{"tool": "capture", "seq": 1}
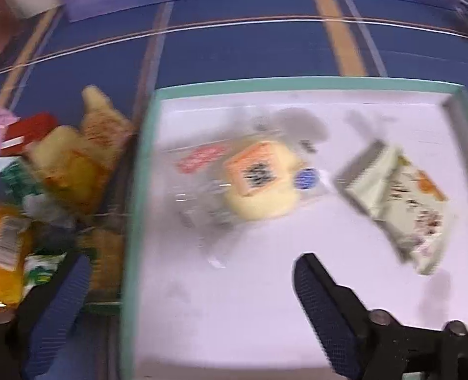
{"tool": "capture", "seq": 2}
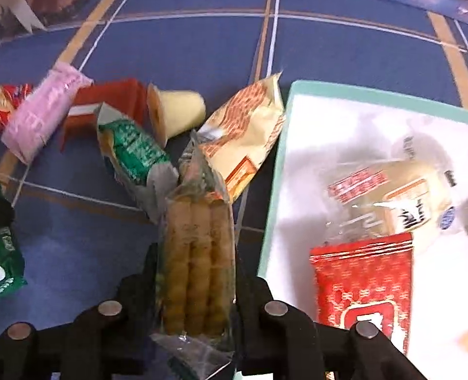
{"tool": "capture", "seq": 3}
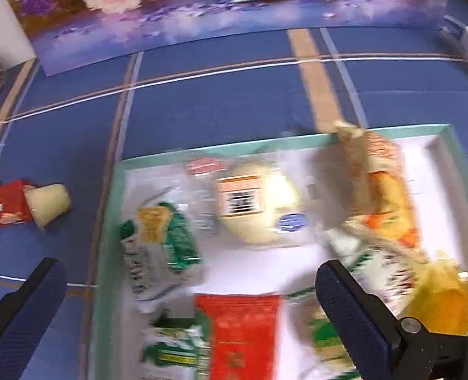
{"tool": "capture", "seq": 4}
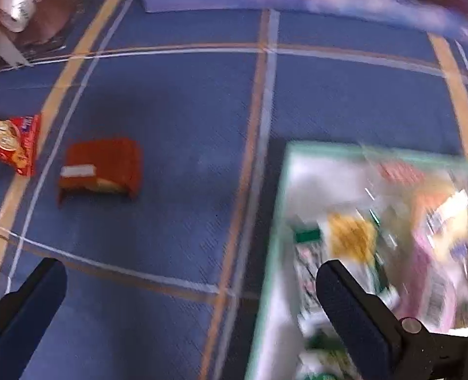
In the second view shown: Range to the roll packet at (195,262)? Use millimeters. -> 92 millimetres
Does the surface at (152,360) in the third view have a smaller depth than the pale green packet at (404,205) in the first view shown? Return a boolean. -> true
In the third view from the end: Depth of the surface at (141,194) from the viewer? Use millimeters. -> 168 millimetres
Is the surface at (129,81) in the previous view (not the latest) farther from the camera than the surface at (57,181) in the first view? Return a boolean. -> true
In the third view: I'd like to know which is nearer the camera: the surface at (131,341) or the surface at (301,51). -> the surface at (131,341)
